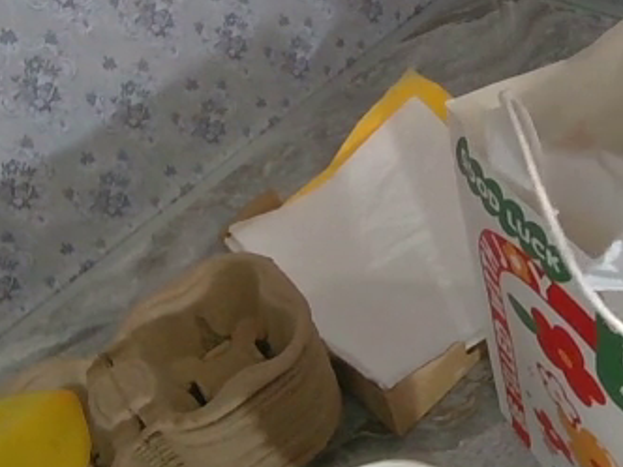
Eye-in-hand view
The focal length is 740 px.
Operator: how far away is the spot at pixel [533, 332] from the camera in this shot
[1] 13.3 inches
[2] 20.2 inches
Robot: [1] 13.3 inches
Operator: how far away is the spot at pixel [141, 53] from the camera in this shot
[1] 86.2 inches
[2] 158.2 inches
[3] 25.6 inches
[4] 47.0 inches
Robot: [3] 25.6 inches
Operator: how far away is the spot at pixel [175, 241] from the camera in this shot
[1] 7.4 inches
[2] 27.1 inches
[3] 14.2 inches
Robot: [2] 27.1 inches
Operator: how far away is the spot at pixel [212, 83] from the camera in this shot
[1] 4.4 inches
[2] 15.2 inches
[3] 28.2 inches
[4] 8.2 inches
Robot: [3] 28.2 inches
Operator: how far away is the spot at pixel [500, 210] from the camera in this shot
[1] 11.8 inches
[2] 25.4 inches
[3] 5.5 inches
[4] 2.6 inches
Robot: [1] 11.8 inches
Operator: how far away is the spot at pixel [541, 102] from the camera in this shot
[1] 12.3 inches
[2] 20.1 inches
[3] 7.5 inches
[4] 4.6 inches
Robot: [1] 12.3 inches
